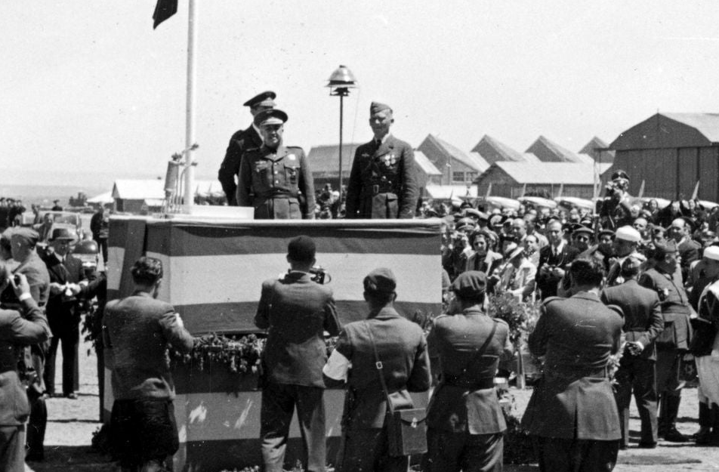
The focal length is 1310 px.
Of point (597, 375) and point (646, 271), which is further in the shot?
point (646, 271)

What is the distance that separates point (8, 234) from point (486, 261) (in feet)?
23.7

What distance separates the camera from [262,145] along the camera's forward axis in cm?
1117

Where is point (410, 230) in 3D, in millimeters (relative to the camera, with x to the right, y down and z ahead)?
(406, -42, 10418)

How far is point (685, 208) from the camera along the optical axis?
24307 mm

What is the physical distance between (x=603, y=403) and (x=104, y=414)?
18.1ft

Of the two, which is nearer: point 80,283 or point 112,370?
point 112,370

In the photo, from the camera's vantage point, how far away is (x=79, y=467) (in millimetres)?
10798

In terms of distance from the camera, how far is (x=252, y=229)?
9.93m

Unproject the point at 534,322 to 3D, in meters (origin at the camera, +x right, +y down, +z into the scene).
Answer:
(1.77, 0.87, 13.25)

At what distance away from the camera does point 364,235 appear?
404 inches

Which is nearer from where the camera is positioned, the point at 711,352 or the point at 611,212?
the point at 711,352

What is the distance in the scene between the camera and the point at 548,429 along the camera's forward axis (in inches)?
286

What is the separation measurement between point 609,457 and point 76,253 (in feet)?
52.8

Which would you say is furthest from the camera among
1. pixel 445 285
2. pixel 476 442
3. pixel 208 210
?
pixel 445 285

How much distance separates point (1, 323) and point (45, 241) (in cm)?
898

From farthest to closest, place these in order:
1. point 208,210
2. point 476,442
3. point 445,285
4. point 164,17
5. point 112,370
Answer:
point 445,285, point 164,17, point 208,210, point 112,370, point 476,442

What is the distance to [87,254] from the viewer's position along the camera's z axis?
21.9 metres

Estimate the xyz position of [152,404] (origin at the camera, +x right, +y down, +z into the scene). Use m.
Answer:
(-1.29, 1.06, 8.19)

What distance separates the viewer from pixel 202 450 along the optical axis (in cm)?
982

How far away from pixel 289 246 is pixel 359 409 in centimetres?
177

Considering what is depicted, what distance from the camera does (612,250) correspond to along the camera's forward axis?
14.6 meters

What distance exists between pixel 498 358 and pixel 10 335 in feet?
8.96
